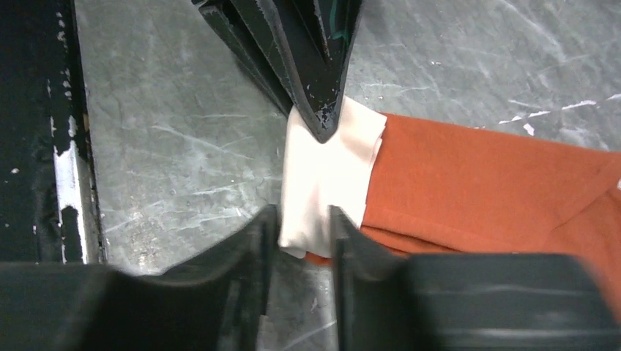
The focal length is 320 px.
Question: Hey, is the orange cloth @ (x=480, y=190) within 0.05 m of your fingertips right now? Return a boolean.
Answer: false

